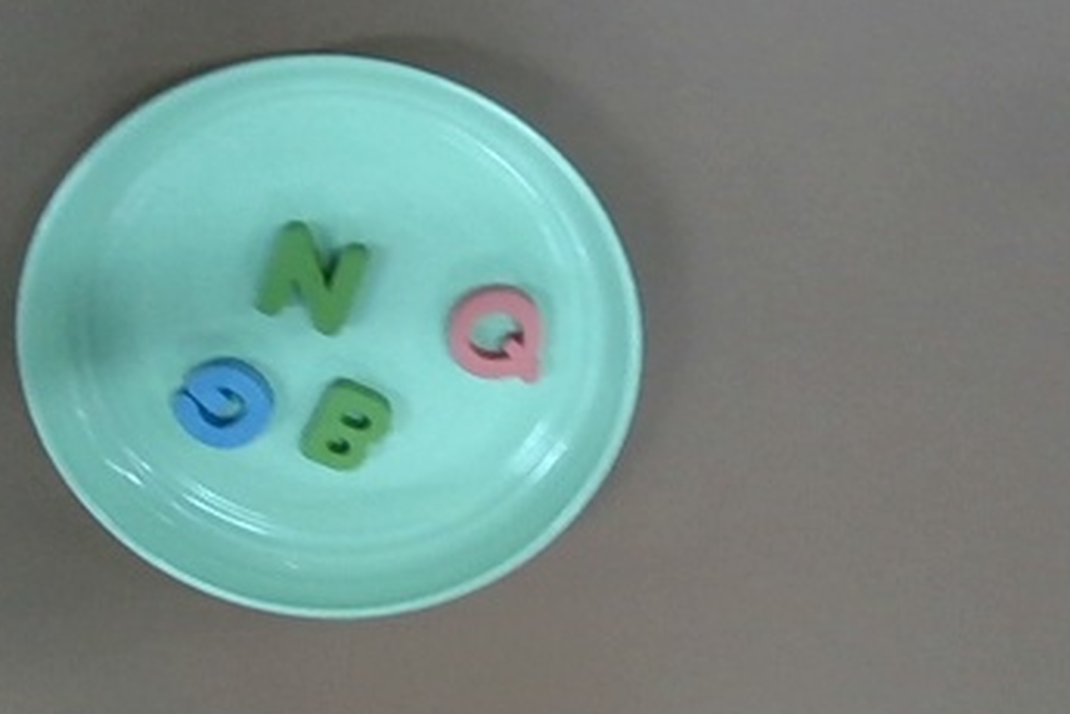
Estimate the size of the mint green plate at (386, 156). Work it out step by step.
Real span ≈ 19.7 cm
Edges: (17, 336), (640, 336)
Span in the image = 640 - 17 = 623 px
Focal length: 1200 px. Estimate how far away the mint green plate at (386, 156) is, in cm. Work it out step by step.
Depth = focal length · real span / span in the image = 1200 · 19.7 / 623 = 37.9 cm
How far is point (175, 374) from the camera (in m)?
0.408
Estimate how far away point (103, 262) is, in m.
0.387
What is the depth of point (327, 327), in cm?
40.0
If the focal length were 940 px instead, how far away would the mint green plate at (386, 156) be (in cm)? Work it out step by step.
Depth = focal length · real span / span in the image = 940 · 19.7 / 623 = 29.7 cm
